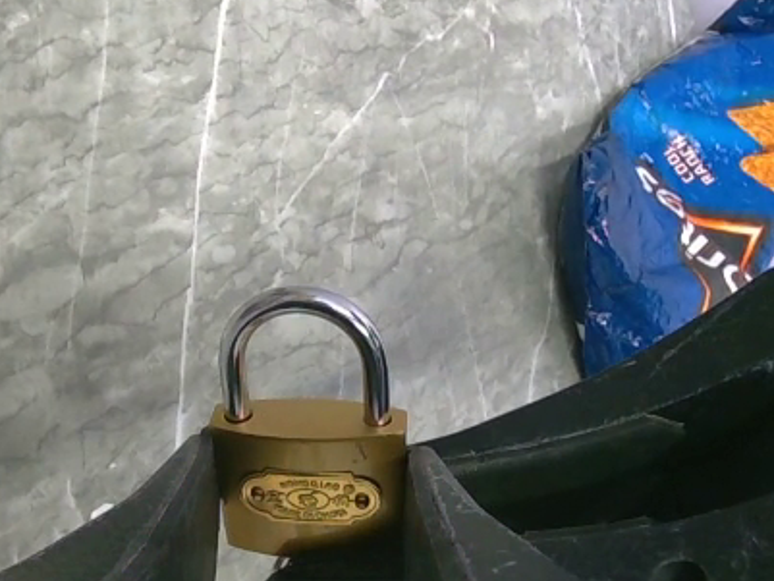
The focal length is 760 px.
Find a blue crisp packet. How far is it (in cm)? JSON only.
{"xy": [690, 176], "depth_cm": 46.8}
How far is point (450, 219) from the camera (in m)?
0.359
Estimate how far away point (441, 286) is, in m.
0.357
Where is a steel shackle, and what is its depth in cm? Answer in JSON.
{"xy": [278, 302], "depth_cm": 13.3}
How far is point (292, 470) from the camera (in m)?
0.141
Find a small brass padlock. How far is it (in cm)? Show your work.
Position in the image: (307, 470)
Endpoints: (211, 432), (389, 403)
Size in pixels = sqrt((389 - 211)^2 + (432 - 403)^2) = 180 px
Real size ≈ 3.4 cm
Distance = focal length * real size / size in pixels = 760 * 3.4 / 180 = 14.4 cm
